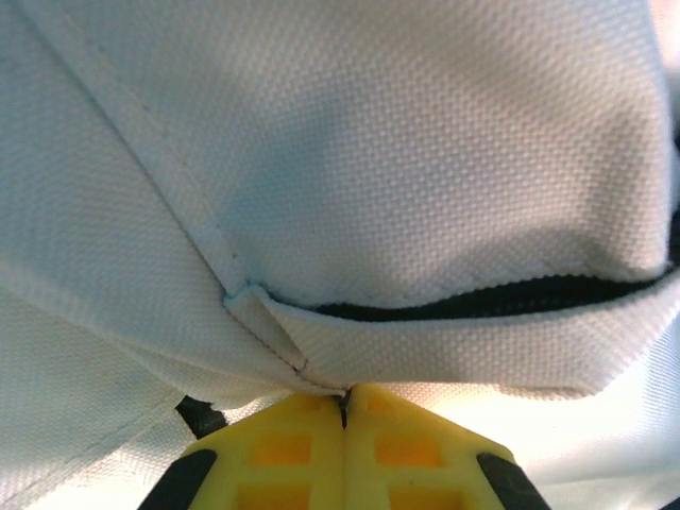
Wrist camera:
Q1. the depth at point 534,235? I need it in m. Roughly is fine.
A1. Around 0.07 meters.

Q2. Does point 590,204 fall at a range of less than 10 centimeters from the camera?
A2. Yes.

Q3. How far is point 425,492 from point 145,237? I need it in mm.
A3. About 61 millimeters.

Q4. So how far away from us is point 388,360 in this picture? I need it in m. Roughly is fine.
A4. Estimated at 0.08 meters.

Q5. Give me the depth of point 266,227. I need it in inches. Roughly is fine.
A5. 3 inches or so.

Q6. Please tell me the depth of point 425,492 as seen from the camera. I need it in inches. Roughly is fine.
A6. I'd estimate 2 inches.

